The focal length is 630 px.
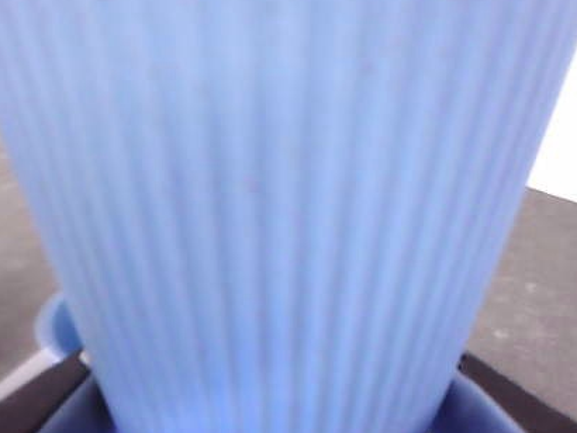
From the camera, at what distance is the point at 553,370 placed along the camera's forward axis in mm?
539

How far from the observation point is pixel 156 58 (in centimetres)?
5.0

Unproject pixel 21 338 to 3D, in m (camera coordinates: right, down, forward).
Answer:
(-0.212, 0.097, 0.501)

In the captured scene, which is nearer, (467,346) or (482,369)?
(482,369)

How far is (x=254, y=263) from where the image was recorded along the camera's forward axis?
62mm

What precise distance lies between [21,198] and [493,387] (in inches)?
24.73

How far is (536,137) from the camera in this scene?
0.219 feet

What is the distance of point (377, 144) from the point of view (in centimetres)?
5.5

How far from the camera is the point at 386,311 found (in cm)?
6.9

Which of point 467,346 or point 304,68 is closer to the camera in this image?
point 304,68

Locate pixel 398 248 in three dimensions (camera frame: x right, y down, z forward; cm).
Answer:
(1.1, 0.3, 6.4)

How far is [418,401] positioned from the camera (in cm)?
8.9

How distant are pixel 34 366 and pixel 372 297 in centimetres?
47.3

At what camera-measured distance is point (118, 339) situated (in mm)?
76

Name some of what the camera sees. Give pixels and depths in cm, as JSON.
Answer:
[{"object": "cup", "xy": [266, 212], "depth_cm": 5.8}]

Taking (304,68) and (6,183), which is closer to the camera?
(304,68)

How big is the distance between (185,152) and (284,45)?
0.042 feet
